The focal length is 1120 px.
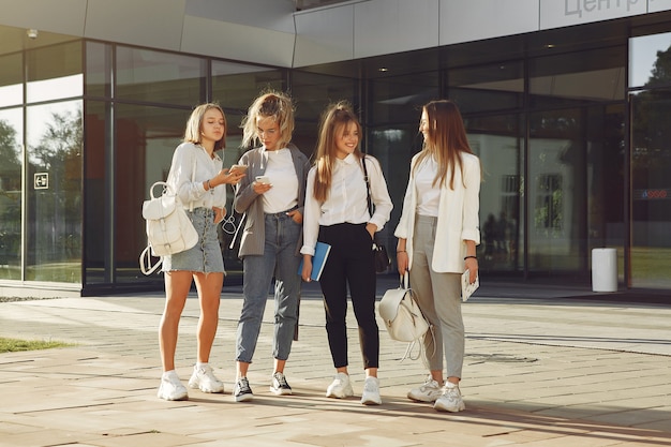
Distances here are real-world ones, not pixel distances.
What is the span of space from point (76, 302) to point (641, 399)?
11568mm

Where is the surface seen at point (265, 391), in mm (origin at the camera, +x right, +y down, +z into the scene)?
(-464, 1113, 7391)

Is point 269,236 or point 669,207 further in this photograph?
point 669,207

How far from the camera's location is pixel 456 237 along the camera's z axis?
22.2 feet

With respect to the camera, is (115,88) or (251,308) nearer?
(251,308)

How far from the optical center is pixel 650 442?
5.60 metres

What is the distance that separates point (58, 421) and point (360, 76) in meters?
16.8

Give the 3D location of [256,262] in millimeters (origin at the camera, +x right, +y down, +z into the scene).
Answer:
(-503, 247, 7141)

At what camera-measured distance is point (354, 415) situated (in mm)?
6383

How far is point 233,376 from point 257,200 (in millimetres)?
1603

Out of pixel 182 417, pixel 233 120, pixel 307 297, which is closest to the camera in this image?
pixel 182 417

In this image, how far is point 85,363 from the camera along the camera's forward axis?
8875 mm

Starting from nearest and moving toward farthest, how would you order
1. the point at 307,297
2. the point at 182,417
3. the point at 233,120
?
1. the point at 182,417
2. the point at 307,297
3. the point at 233,120

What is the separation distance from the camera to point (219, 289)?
24.4 feet

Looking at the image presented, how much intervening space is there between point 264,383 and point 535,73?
13734 millimetres

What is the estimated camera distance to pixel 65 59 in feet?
61.3

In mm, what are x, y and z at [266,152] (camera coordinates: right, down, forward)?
(-452, -462, 7305)

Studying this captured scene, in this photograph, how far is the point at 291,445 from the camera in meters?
5.46

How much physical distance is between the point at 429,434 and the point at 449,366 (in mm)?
980

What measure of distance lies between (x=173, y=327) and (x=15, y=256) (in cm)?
1338

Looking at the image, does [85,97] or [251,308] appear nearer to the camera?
[251,308]

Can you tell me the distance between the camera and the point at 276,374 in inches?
285

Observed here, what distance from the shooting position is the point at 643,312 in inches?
573
